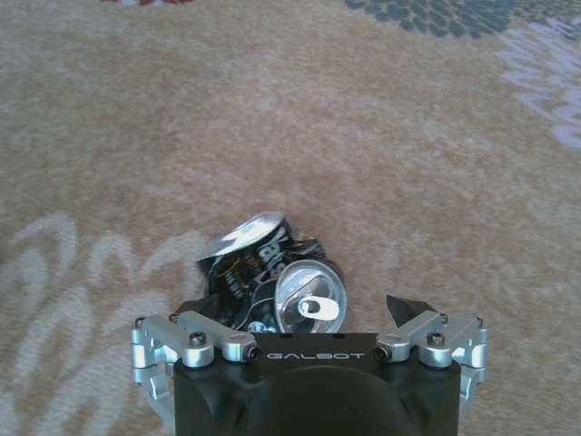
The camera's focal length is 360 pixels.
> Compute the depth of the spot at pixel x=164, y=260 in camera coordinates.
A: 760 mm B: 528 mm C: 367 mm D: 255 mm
D
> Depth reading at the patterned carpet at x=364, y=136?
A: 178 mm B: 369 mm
B
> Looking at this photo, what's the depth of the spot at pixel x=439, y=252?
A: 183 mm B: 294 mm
B
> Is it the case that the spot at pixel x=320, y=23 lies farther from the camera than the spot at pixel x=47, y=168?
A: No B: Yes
B
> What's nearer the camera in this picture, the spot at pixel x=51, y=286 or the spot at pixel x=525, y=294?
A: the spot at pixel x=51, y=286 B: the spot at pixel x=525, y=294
A
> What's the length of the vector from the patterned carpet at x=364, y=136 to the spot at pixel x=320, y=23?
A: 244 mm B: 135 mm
A
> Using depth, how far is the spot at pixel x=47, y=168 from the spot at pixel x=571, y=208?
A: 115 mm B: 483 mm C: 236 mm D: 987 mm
B
